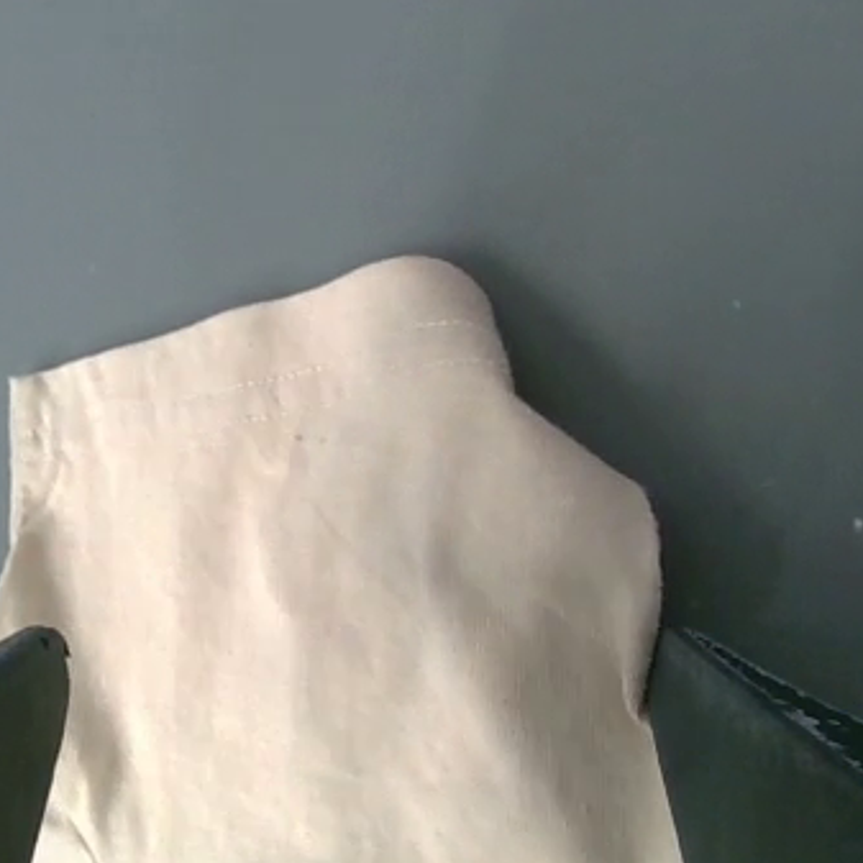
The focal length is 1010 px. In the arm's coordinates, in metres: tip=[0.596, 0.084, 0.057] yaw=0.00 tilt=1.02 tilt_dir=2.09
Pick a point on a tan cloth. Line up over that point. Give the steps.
Tan cloth: pixel (349, 595)
Where the gripper would land: (466, 626)
Error right in the image ≈ -0.026 m
Error up in the image ≈ 0.003 m
Image right, in the arm's axes = (cos(yaw), sin(yaw)) = (cos(0.00), sin(0.00)) = (1.000, 0.000)
Image up, in the arm's axes = (-sin(yaw), cos(yaw)) = (0.000, 1.000)
Move = error right × image right + error up × image up = -0.026 × (1.000, 0.000) + 0.003 × (0.000, 1.000) = (-0.026, 0.003) m
Goal = tip + move = (0.596, 0.084) + (-0.026, 0.003) = (0.570, 0.087) m
Length of the move = √((-0.026)² + 0.003²) = 0.026 m
Lined up to begin with (within 0.02 m)? 0.026 ≥ 0.02, so no
